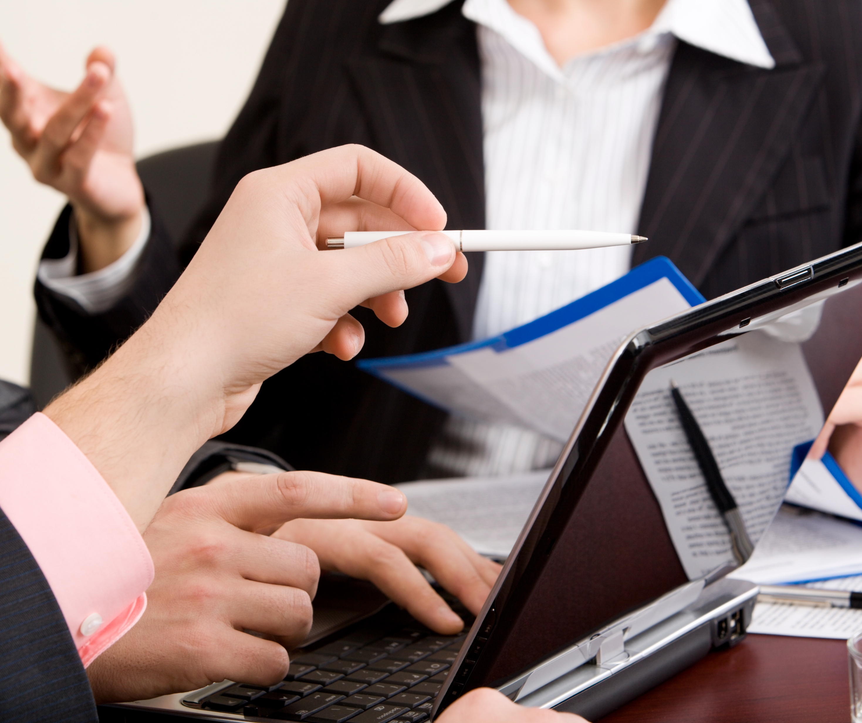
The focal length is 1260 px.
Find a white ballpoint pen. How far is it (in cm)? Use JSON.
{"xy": [502, 241], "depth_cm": 54.6}
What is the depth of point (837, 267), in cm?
51.8
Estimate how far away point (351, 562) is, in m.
0.652
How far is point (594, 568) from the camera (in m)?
0.507
